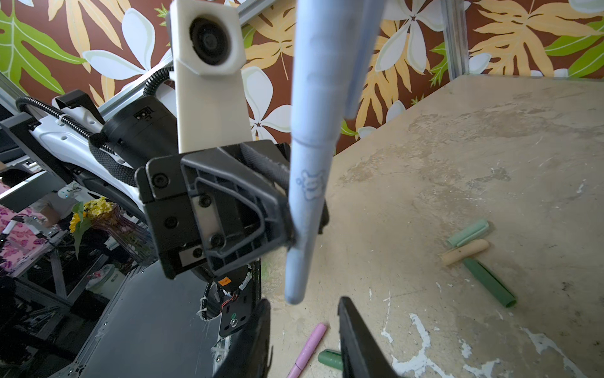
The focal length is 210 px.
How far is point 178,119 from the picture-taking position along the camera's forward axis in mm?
131

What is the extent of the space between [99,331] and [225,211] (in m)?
0.82

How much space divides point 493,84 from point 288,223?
0.68 m

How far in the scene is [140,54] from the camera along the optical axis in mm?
494

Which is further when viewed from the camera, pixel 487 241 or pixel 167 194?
pixel 487 241

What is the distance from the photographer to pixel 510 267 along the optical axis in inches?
9.95

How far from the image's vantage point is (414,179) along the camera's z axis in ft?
1.40

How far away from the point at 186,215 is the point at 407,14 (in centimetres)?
72.5

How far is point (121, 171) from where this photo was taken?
0.24 meters

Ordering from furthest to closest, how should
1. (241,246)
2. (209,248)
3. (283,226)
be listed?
(209,248) → (241,246) → (283,226)

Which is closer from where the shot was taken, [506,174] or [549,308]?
[549,308]

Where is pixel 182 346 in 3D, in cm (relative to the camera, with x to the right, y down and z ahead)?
(-23.4, 28.8, 42.0)

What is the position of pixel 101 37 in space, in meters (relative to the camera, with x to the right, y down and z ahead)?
(-0.440, -0.310, 0.468)

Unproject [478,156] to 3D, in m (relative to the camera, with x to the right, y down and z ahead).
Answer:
(0.320, -0.055, 0.387)

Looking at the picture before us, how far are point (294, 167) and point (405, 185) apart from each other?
0.42 meters

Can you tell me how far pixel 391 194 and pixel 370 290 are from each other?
18.9cm

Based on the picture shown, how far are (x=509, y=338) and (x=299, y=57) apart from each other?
31.4 centimetres

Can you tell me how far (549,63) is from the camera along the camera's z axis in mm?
456

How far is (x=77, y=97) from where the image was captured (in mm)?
290

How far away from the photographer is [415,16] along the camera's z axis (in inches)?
22.78

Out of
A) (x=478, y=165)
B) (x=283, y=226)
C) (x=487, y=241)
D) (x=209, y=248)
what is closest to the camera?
(x=283, y=226)

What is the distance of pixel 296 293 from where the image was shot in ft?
0.31
